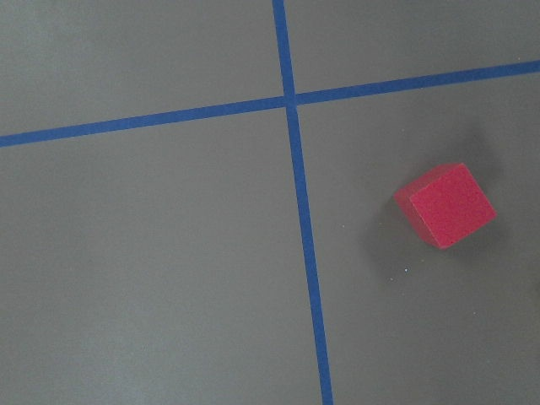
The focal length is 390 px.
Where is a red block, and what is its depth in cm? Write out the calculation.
Location: (445, 206)
Endpoints: (425, 174), (465, 236)
Span in the image = sqrt((465 - 425)^2 + (236 - 174)^2) = 74 px
Real span ≈ 6.0 cm
Depth = focal length * real span / span in the image = 390 * 6.0 / 74 = 31.6 cm
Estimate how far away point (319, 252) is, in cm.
35.7
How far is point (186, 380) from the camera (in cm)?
37.3
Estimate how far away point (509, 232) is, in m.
0.347
